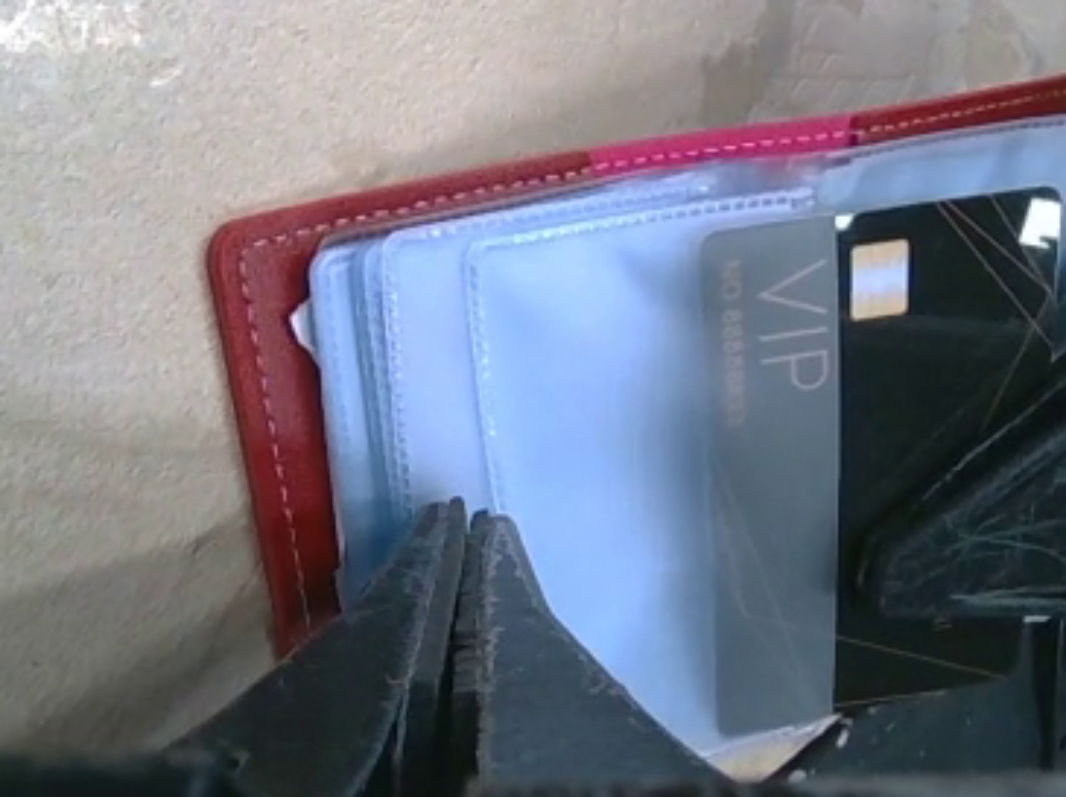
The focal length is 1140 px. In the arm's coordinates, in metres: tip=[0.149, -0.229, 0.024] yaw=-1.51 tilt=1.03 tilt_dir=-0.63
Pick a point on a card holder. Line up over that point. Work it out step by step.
Card holder: pixel (270, 427)
Spot straight below the gripper: (385, 514)
Error right in the image: about -0.020 m
Error up in the image: about 0.015 m
Image right, in the arm's axes = (cos(yaw), sin(yaw)) = (cos(-1.51), sin(-1.51)) = (0.061, -0.998)
Image up, in the arm's axes = (-sin(yaw), cos(yaw)) = (0.998, 0.061)
Move = error right * image right + error up * image up = -0.020 * (0.061, -0.998) + 0.015 * (0.998, 0.061) = (0.014, 0.021) m
Target = tip + move = (0.149, -0.229) + (0.014, 0.021) = (0.163, -0.208) m
Distance to move = sqrt(0.014^2 + 0.021^2) = 0.025 m
Lined up to begin with (within 0.02 m)? 0.025 >= 0.02, so no
